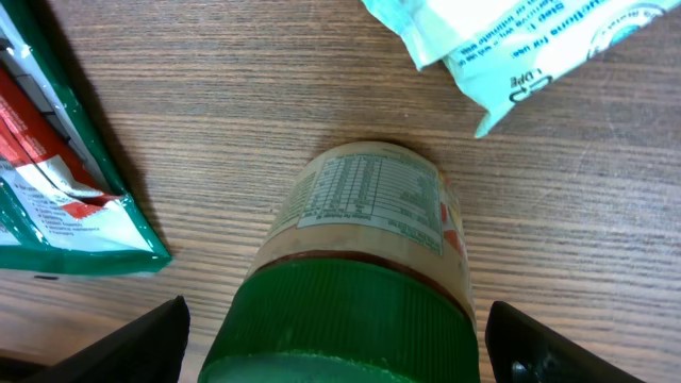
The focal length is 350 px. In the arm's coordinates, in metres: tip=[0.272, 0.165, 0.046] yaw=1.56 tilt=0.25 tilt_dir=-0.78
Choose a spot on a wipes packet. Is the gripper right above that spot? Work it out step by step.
Wipes packet: at (507, 43)
Where the gripper would land: (362, 196)
Error right in the image ≈ 0.031 m
Error up in the image ≈ 0.067 m
Image right, in the arm's axes = (cos(yaw), sin(yaw)) = (cos(1.56), sin(1.56)) = (0.011, 1.000)
Image up, in the arm's axes = (-sin(yaw), cos(yaw)) = (-1.000, 0.011)
Move = error right × image right + error up × image up = 0.031 × (0.011, 1.000) + 0.067 × (-1.000, 0.011) = (-0.067, 0.032) m
New position = tip + move = (0.272, 0.165) + (-0.067, 0.032) = (0.205, 0.197) m
Distance to move = √((-0.067)² + 0.032²) = 0.074 m
Lined up (within 0.02 m)? 0.074 ≥ 0.02, so no
